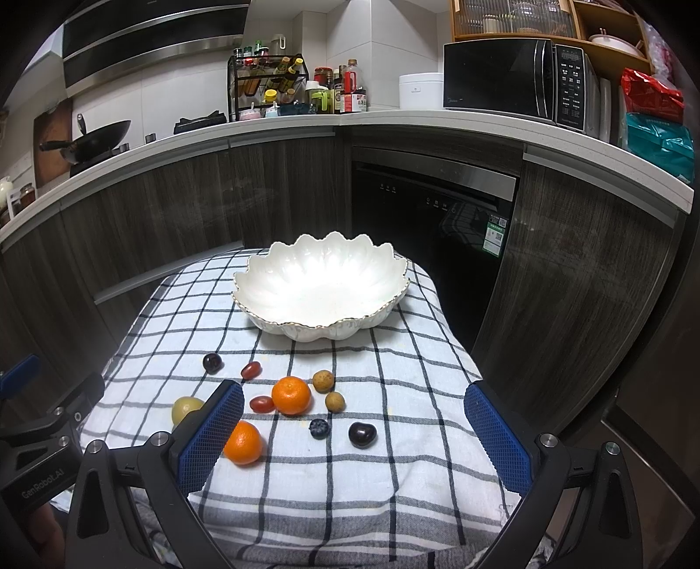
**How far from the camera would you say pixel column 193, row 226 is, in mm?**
715 mm

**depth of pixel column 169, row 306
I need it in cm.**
45.7 cm

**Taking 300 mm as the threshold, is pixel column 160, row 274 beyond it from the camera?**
yep

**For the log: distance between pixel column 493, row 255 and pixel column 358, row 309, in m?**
0.330 m

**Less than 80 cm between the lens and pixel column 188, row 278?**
yep

